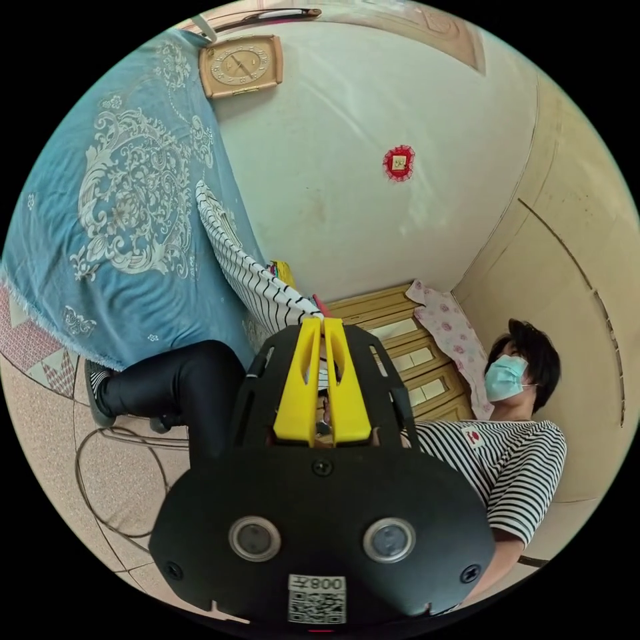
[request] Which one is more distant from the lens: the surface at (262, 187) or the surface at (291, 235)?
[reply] the surface at (291, 235)
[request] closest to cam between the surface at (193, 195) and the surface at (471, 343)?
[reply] the surface at (193, 195)
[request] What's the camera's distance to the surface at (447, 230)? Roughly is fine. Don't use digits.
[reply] two hundred thirteen centimetres
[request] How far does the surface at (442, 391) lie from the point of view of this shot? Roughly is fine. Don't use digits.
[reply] two hundred twenty-one centimetres
